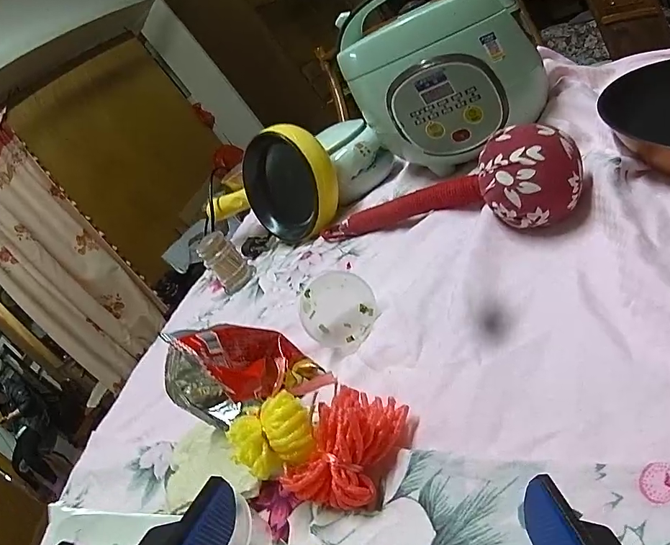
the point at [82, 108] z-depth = 192 centimetres
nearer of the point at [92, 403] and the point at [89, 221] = The point at [89, 221]
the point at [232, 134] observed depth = 261 centimetres
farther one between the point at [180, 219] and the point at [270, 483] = The point at [180, 219]
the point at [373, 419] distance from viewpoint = 22 centimetres
